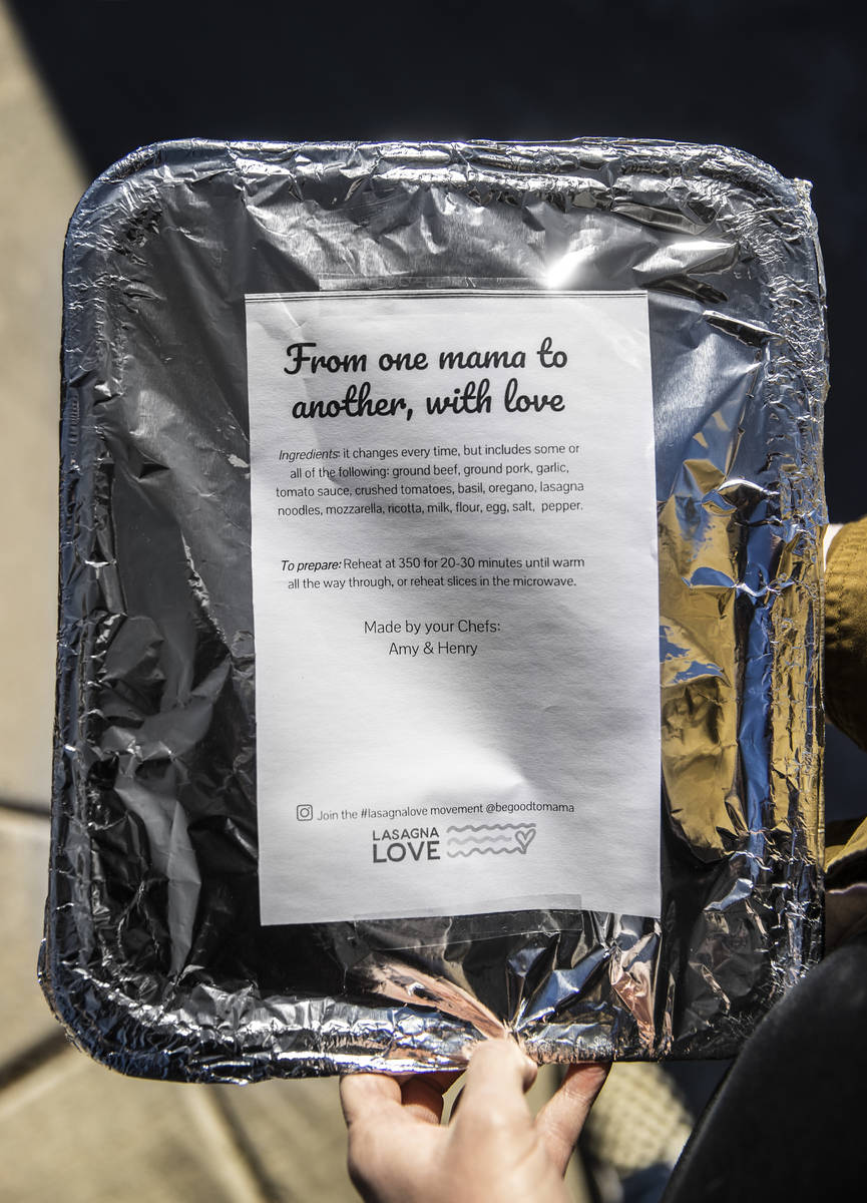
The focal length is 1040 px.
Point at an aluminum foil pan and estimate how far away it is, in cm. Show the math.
Position in the image: (192, 609)
Endpoints: (351, 1064), (503, 146)
Apparent size = sqrt((503 - 351)^2 + (1064 - 146)^2) = 930 px
True size ≈ 32.3 cm
Depth = focal length * true size / apparent size = 1040 * 32.3 / 930 = 36.1 cm
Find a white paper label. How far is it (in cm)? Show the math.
Position in the image: (453, 606)
Endpoints: (449, 293), (458, 913)
Apparent size = sqrt((458 - 449)^2 + (913 - 293)^2) = 620 px
True size ≈ 21.3 cm
Depth = focal length * true size / apparent size = 1040 * 21.3 / 620 = 35.7 cm
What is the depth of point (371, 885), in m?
0.36
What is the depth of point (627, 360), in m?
0.36
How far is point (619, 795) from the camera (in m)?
0.36
